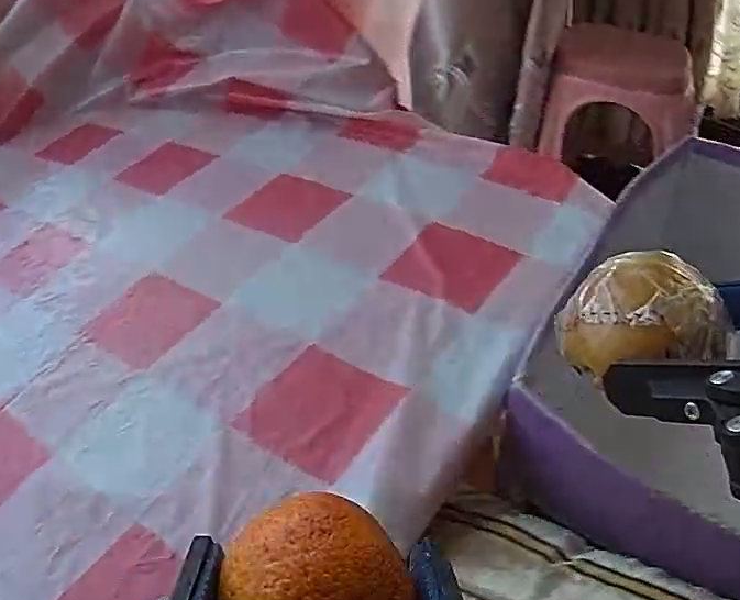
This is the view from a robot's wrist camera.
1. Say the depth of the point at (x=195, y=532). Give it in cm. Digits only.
23.8
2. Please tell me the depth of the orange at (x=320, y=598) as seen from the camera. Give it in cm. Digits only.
9.6
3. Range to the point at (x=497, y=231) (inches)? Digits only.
14.5
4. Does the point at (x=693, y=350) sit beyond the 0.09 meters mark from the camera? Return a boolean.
true
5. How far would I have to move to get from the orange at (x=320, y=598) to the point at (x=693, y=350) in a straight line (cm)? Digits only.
15.8
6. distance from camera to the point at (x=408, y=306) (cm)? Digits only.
32.7
